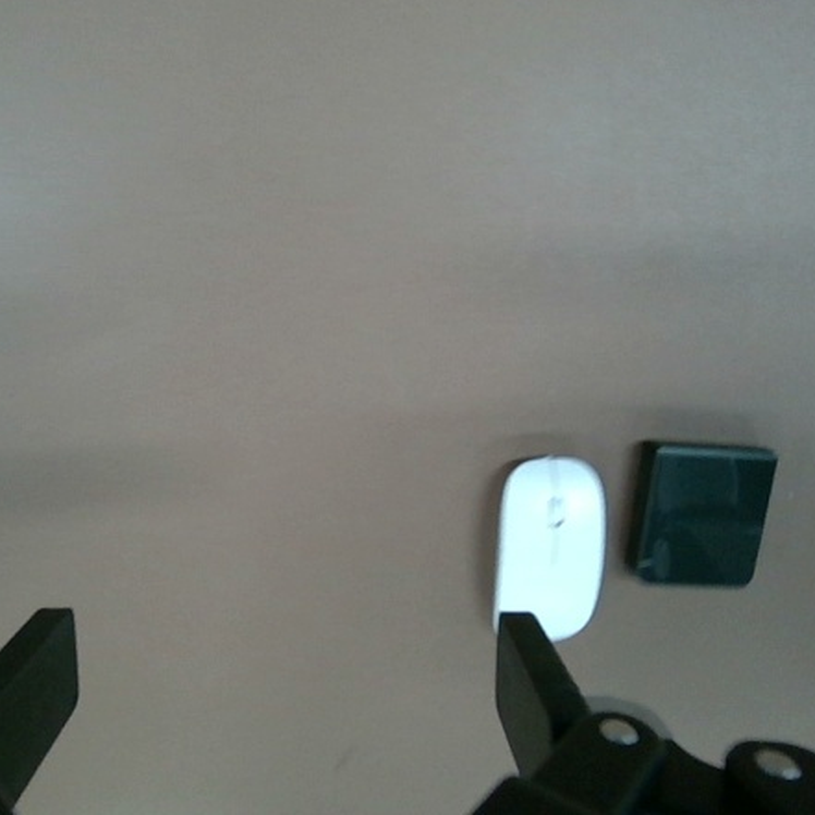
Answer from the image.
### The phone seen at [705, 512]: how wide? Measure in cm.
8cm

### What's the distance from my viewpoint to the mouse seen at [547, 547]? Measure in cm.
39cm

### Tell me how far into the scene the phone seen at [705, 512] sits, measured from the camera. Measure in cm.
41cm

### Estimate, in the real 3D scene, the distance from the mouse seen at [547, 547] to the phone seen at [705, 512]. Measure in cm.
10cm

